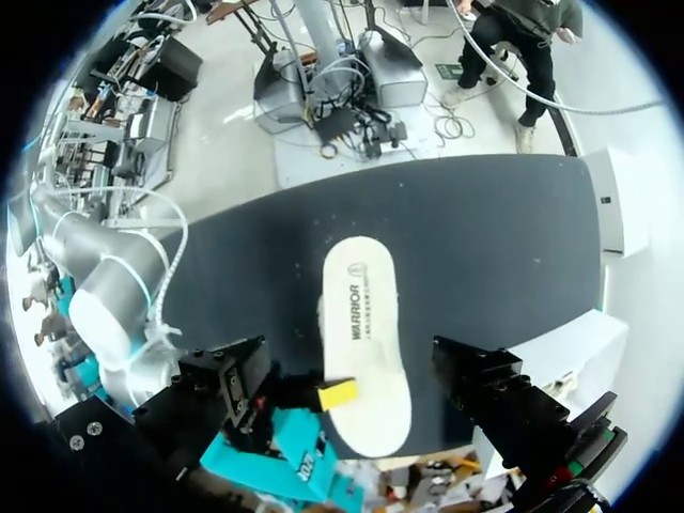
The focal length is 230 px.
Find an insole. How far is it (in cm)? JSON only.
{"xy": [363, 322], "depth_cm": 20.0}
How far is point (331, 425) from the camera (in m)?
0.432
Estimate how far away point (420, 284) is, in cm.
36.5
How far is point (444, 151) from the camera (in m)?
0.999
